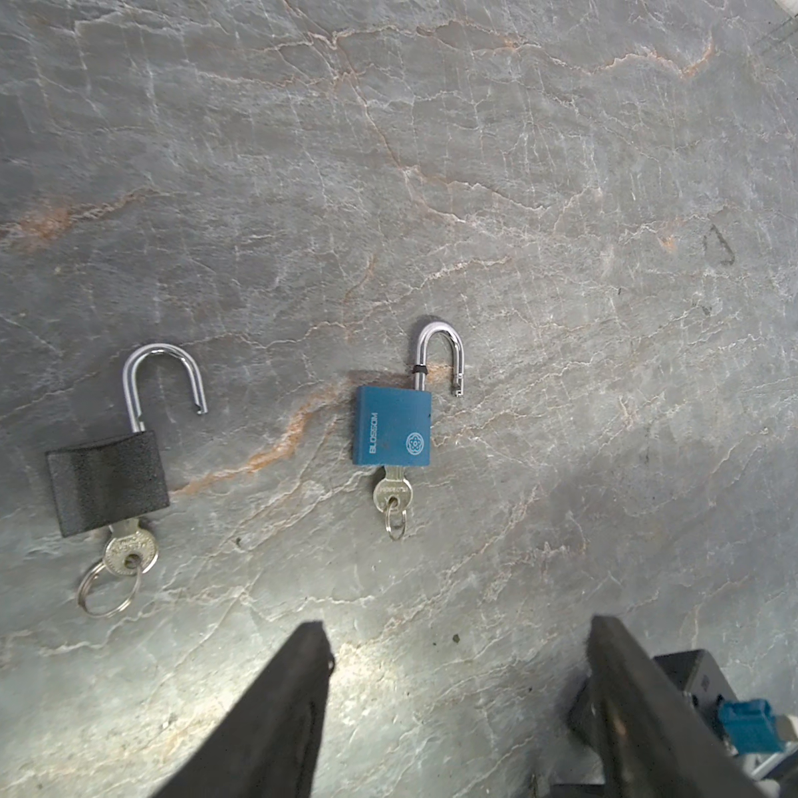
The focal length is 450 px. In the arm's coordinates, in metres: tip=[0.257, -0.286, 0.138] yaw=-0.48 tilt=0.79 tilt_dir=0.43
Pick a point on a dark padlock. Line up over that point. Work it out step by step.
Dark padlock: pixel (107, 475)
Where the gripper would land: (297, 551)
Gap right in the picture ≈ -0.069 m
Gap up in the picture ≈ 0.034 m
Picture right, in the arm's axes = (cos(yaw), sin(yaw)) = (cos(-0.48), sin(-0.48)) = (0.887, -0.462)
Picture up, in the arm's axes = (-sin(yaw), cos(yaw)) = (0.462, 0.887)
Move = gap right × picture right + gap up × picture up = -0.069 × (0.887, -0.462) + 0.034 × (0.462, 0.887) = (-0.045, 0.062) m
New position = tip + move = (0.257, -0.286) + (-0.045, 0.062) = (0.212, -0.224) m
Distance to move = √((-0.045)² + 0.062²) = 0.077 m
Lined up already (within 0.02 m)? 0.077 ≥ 0.02, so no
